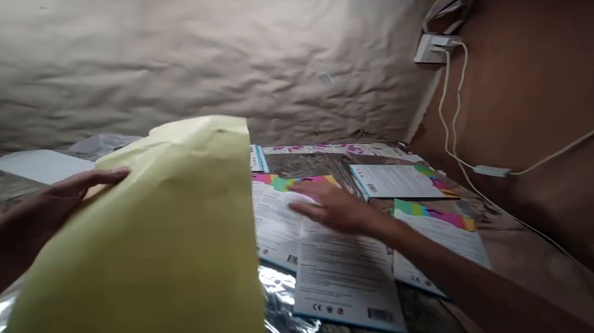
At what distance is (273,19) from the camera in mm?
462

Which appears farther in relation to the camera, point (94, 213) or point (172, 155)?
point (172, 155)

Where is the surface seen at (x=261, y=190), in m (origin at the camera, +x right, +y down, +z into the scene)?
(-0.075, 0.062, 0.555)

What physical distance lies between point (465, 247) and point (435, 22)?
2.103 feet

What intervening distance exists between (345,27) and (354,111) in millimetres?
306

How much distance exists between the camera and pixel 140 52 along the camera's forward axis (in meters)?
0.451

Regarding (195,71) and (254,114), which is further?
(254,114)

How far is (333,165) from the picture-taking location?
722 mm

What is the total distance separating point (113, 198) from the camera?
0.806 feet

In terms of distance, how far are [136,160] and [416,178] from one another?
0.611 m

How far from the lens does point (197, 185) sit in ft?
0.914

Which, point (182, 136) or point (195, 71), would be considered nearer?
point (182, 136)

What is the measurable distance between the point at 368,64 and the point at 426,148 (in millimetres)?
374

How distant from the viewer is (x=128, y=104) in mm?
550

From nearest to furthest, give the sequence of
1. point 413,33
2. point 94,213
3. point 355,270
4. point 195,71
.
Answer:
point 94,213
point 355,270
point 195,71
point 413,33

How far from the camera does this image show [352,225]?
400 mm

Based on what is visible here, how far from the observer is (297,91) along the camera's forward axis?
62.7 centimetres

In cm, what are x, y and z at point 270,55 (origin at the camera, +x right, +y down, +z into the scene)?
(-5.7, -33.2, 52.9)

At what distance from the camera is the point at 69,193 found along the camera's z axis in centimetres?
23.1

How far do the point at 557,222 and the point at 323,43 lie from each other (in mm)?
630

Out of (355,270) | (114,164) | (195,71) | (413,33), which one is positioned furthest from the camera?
(413,33)

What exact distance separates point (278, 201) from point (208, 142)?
0.267 metres

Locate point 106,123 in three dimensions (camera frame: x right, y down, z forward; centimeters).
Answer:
(-48.0, -13.5, 58.5)
